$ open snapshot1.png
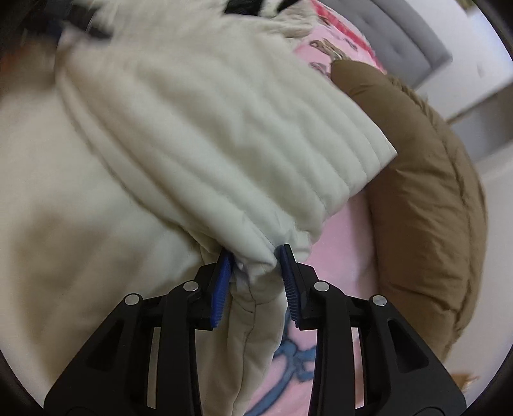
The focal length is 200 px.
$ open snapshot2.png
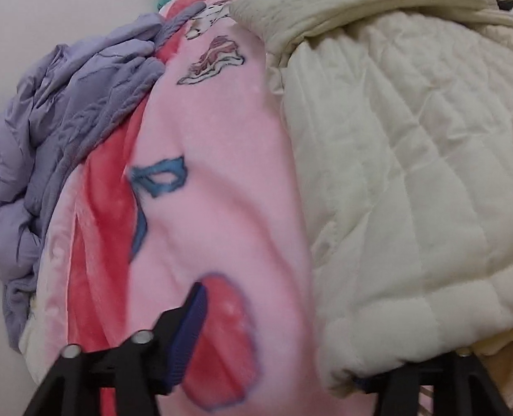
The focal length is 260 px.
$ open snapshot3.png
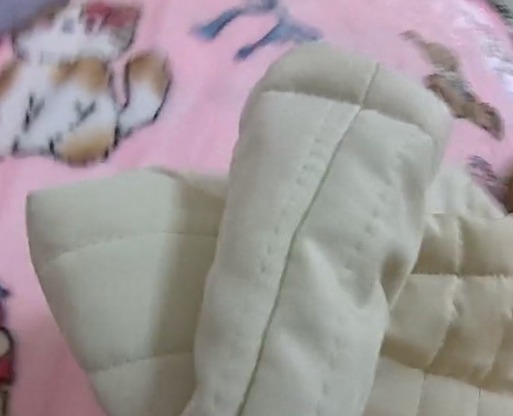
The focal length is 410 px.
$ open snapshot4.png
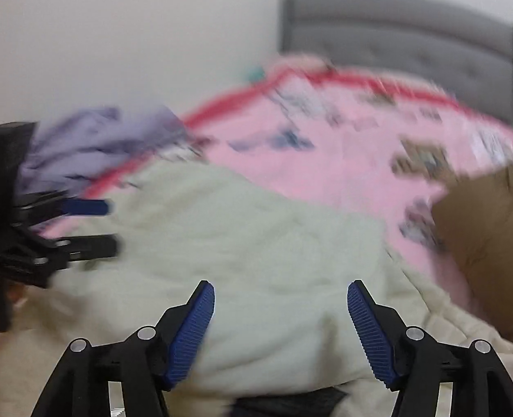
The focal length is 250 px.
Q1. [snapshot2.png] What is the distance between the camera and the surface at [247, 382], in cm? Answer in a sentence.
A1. The photo places the surface at [247, 382] at a depth of 11.7 cm.

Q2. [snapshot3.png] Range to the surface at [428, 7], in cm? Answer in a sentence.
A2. The distance between the camera and the surface at [428, 7] comes out to 83.1 cm.

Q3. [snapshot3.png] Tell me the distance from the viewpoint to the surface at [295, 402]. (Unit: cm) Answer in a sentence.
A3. The estimated depth of the surface at [295, 402] from the camera is 6.3 cm.

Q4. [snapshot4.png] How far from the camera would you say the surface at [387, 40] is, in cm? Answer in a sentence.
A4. From where the picture was taken, the surface at [387, 40] is about 110.3 cm away.

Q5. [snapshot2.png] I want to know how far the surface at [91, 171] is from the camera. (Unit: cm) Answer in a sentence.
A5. The surface at [91, 171] has a depth from the camera of 27.1 cm.

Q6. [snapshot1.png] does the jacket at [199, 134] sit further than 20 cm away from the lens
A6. No

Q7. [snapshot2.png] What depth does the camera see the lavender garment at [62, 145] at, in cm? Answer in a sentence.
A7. The z-distance from the camera to the lavender garment at [62, 145] is 28.2 cm.

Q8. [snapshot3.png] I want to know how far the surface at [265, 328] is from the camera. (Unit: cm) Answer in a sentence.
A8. The distance between the lens and the surface at [265, 328] is 7.0 cm.

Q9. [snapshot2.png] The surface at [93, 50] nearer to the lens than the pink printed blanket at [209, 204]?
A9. No

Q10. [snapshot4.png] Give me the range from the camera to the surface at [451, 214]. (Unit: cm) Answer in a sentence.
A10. The camera sees the surface at [451, 214] at a depth of 24.9 cm.

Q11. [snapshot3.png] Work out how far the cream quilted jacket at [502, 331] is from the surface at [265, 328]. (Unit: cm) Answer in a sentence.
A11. The surface at [265, 328] lies at a distance from the cream quilted jacket at [502, 331] of about 13.4 cm.

